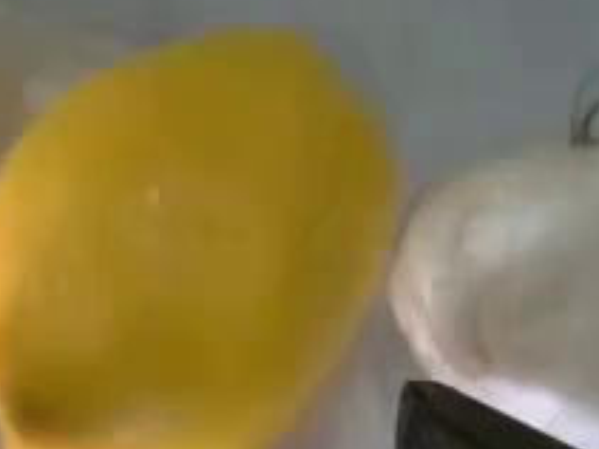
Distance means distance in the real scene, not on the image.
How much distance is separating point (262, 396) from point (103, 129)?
36 millimetres

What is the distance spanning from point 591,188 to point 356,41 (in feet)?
0.226

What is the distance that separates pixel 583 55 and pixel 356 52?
1.59 inches

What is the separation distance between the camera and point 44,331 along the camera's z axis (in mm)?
98

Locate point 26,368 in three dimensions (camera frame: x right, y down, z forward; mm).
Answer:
(-30, 16, 98)

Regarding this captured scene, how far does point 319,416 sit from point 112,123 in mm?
61

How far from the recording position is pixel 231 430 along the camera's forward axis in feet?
0.344

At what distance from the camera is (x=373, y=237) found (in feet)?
0.393

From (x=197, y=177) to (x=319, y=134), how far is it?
0.017 meters

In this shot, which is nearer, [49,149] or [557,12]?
[49,149]

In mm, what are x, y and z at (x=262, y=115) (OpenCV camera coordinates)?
(-5, -13, 110)

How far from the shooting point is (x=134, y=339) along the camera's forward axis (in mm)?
99

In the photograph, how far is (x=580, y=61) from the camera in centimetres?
17.9

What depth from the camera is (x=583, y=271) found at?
116 mm

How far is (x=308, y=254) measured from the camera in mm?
108

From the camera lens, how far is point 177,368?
10.0 cm

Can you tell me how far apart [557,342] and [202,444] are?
0.142 feet

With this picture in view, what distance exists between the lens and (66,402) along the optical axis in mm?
98

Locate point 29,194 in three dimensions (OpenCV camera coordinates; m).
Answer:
(-0.031, -0.003, 0.103)
